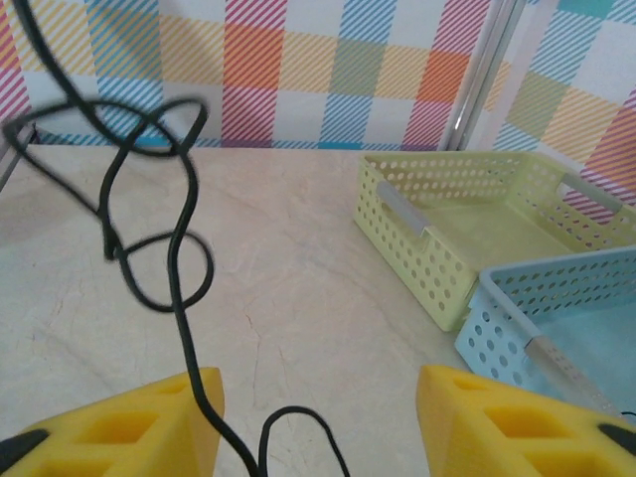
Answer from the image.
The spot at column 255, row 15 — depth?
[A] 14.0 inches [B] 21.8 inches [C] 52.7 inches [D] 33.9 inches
[B]
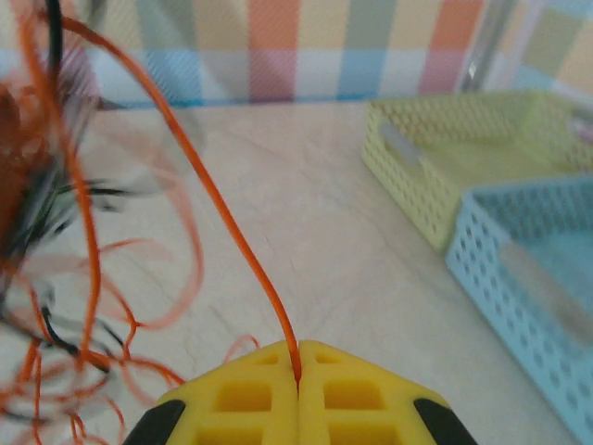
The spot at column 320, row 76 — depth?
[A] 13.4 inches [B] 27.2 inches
[B]
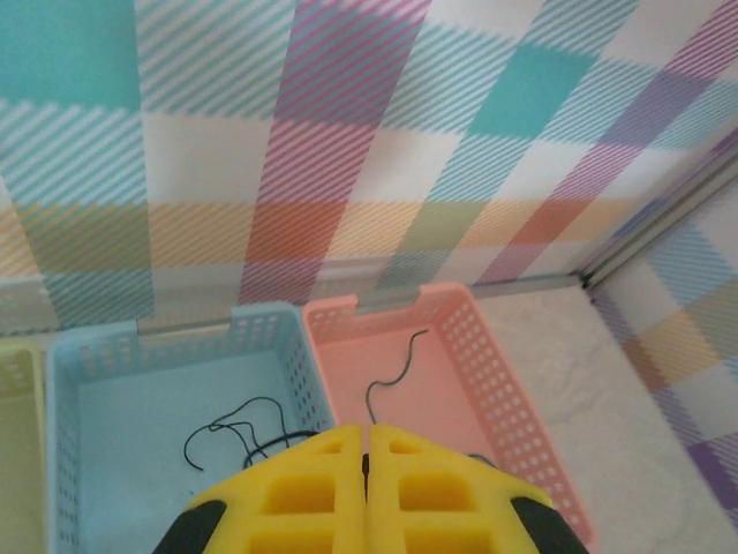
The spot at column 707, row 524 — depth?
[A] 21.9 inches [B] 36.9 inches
[A]
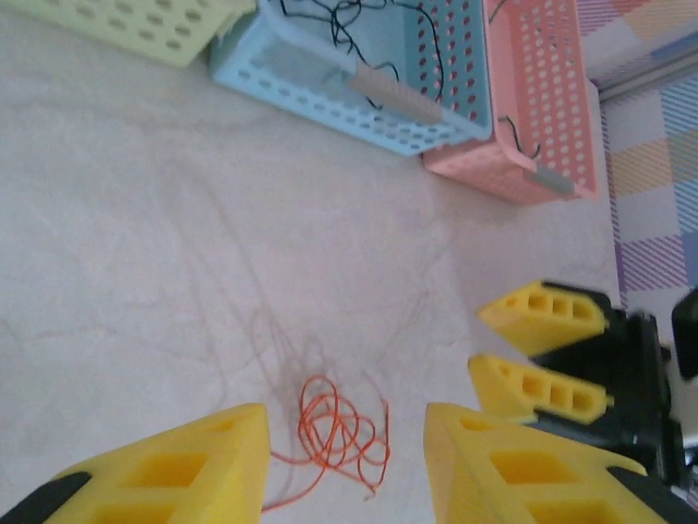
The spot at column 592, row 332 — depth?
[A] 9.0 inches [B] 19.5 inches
[A]
